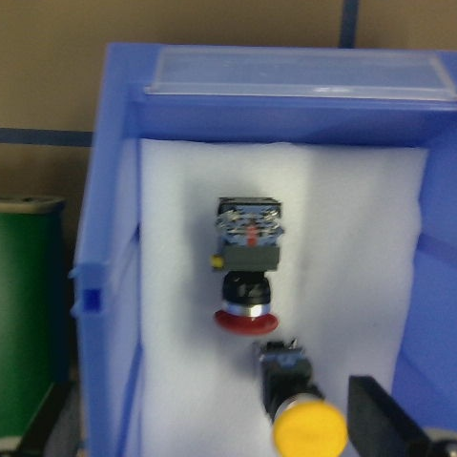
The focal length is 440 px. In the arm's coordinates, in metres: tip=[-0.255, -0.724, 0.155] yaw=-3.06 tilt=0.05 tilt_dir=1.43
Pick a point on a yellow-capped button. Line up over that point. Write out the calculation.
Yellow-capped button: pixel (306, 426)
Spot straight below the gripper: (198, 286)
Error right in the image: about 0.052 m
Error up in the image: about -0.054 m
Image right, in the arm's axes = (cos(yaw), sin(yaw)) = (cos(-3.06), sin(-3.06)) = (-0.997, -0.082)
Image up, in the arm's axes = (-sin(yaw), cos(yaw)) = (0.082, -0.997)
Move = error right * image right + error up * image up = 0.052 * (-0.997, -0.082) + (-0.054) * (0.082, -0.997) = (-0.056, 0.050) m
Goal = tip + move = (-0.255, -0.724) + (-0.056, 0.050) = (-0.311, -0.674) m
Length of the move = sqrt((-0.056)^2 + 0.050^2) = 0.075 m
Lined up to begin with (within 0.02 m)? 0.075 >= 0.02, so no
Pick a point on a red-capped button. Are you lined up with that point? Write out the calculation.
Red-capped button: pixel (249, 277)
Spot straight below the gripper: (198, 286)
Error right in the image: about 0.029 m
Error up in the image: about 0.012 m
Image right, in the arm's axes = (cos(yaw), sin(yaw)) = (cos(-3.06), sin(-3.06)) = (-0.997, -0.082)
Image up, in the arm's axes = (-sin(yaw), cos(yaw)) = (0.082, -0.997)
Move = error right * image right + error up * image up = 0.029 * (-0.997, -0.082) + 0.012 * (0.082, -0.997) = (-0.028, -0.014) m
Goal = tip + move = (-0.255, -0.724) + (-0.028, -0.014) = (-0.283, -0.738) m
Length of the move = sqrt((-0.028)^2 + (-0.014)^2) = 0.031 m
Lined up (within 0.02 m)? 0.031 >= 0.02, so no
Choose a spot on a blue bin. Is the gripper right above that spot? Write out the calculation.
Blue bin: pixel (99, 190)
Spot straight below the gripper: (198, 286)
Error right in the image: about -0.042 m
Error up in the image: about 0.070 m
Image right, in the arm's axes = (cos(yaw), sin(yaw)) = (cos(-3.06), sin(-3.06)) = (-0.997, -0.082)
Image up, in the arm's axes = (-sin(yaw), cos(yaw)) = (0.082, -0.997)
Move = error right * image right + error up * image up = -0.042 * (-0.997, -0.082) + 0.070 * (0.082, -0.997) = (0.048, -0.066) m
Goal = tip + move = (-0.255, -0.724) + (0.048, -0.066) = (-0.207, -0.790) m
Length of the move = sqrt(0.048^2 + (-0.066)^2) = 0.082 m
Lined up (within 0.02 m)? 0.082 >= 0.02, so no
